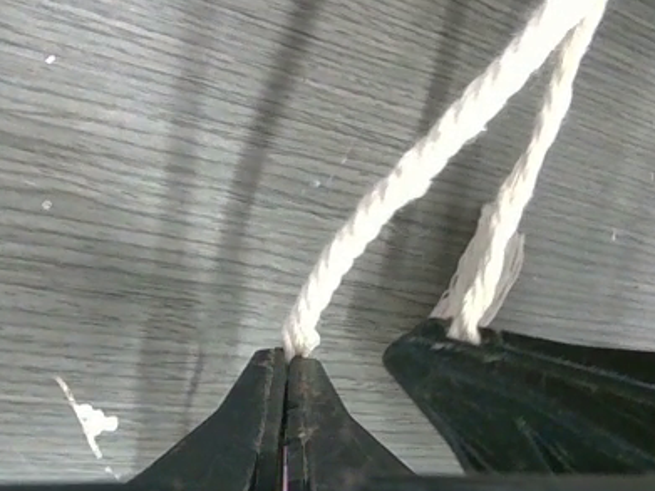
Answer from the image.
(1) Given 7 centimeters, is point (108, 295) nearer the camera than that?
Solution: Nope.
(2) how about point (232, 309), is it farther than 40 centimeters from the camera
Solution: Nope.
(3) If you stretched a string from point (352, 312) straight to point (232, 309), how long would it be?
Solution: 3.5 centimeters.
(4) distance from point (108, 295) to point (278, 4)?
Solution: 7.8 centimeters.
(5) How far does point (379, 5) lie from the point of view of this shot?
Solution: 18.1 centimeters.
(6) Depth estimate for point (352, 312), please.
Solution: 19.6 centimeters.
(7) Depth to point (429, 354), please.
Solution: 17.2 centimeters.
(8) closer to camera: point (278, 4) or point (262, 433)?
Solution: Point (262, 433).
